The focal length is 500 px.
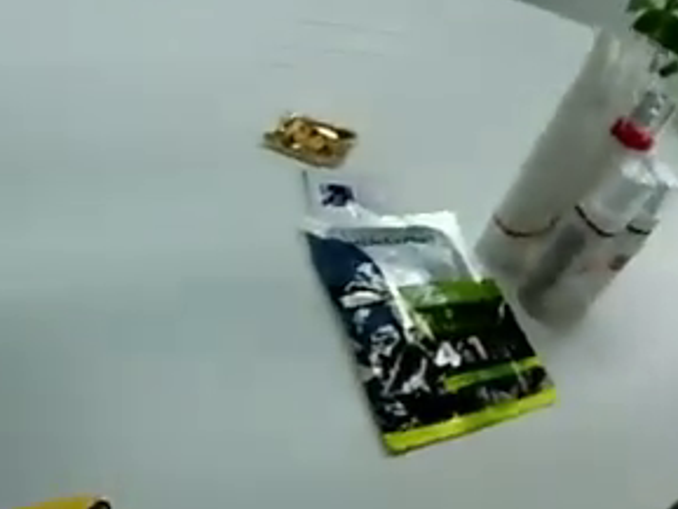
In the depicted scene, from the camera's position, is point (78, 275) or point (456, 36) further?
point (456, 36)

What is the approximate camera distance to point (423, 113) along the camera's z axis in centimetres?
48.4

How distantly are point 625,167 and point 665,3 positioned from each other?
102.4cm

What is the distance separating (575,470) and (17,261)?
1.112 ft

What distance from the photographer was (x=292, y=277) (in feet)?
0.944

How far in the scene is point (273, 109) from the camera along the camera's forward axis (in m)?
0.416

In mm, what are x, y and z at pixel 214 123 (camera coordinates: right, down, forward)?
(-101, -105, 381)

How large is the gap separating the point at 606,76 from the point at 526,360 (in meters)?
0.176

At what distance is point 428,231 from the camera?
1.129ft

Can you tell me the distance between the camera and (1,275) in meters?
0.234

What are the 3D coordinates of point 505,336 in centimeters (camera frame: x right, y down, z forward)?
(10.2, 5.1, 29.1)

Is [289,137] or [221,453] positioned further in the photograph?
[289,137]

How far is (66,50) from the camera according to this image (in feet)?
1.369

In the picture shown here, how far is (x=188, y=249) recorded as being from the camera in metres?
0.283

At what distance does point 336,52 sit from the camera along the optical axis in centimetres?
54.1

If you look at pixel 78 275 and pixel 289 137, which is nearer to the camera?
pixel 78 275

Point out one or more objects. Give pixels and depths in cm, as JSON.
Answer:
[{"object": "small gold wrapper", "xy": [313, 144], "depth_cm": 38.8}, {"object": "white table", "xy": [80, 235], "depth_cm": 26.8}]

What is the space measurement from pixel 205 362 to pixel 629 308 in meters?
0.324
